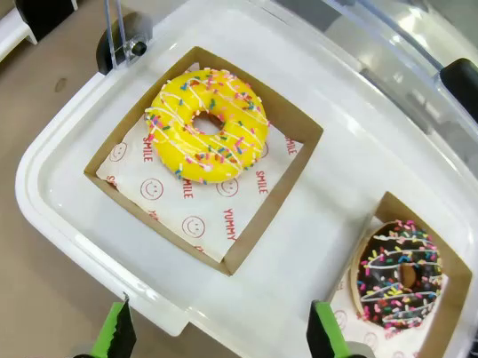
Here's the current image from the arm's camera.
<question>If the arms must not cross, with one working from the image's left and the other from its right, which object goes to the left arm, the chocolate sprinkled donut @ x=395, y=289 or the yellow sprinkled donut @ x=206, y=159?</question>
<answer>the yellow sprinkled donut</answer>
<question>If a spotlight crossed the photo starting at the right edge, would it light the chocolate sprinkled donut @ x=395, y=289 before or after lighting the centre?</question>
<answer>before</answer>
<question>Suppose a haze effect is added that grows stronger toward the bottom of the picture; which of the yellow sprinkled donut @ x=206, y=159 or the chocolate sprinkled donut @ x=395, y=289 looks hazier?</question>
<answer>the chocolate sprinkled donut</answer>
